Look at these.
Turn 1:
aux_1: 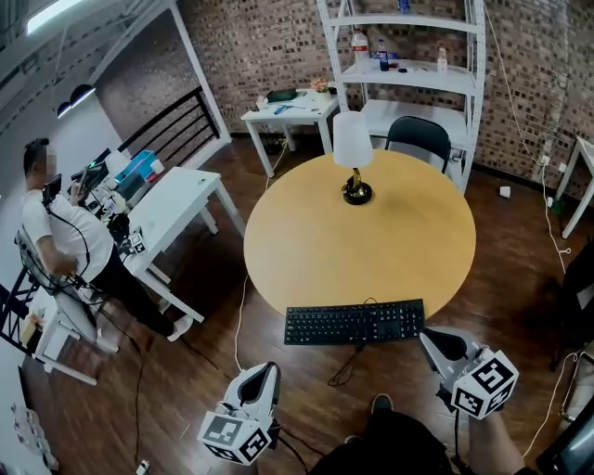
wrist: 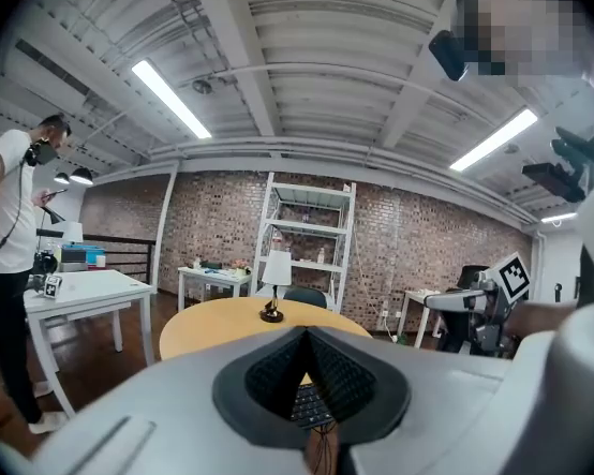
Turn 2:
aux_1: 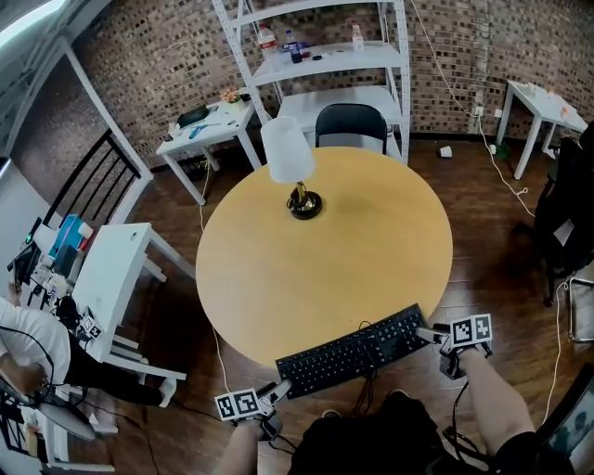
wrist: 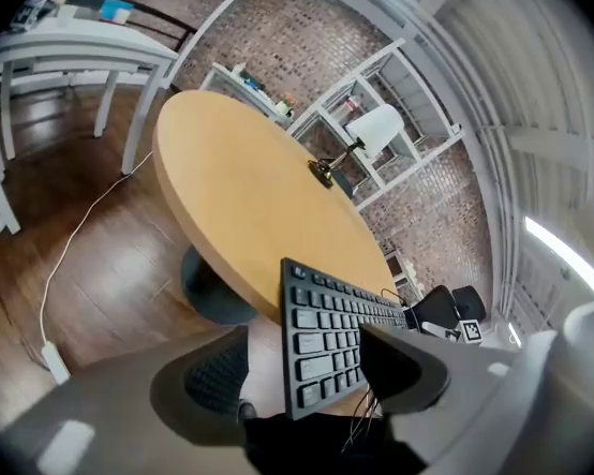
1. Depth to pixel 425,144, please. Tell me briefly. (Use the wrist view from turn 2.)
Pixel 425,144 appears at a camera distance of 153 cm.
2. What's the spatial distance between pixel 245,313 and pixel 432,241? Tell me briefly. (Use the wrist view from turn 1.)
The distance of pixel 245,313 from pixel 432,241 is about 281 cm.
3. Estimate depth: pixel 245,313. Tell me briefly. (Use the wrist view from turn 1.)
Along the camera's viewing axis, pixel 245,313 is 88 cm out.
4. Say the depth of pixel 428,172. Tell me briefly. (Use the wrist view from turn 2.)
In camera coordinates, pixel 428,172 has a depth of 168 cm.
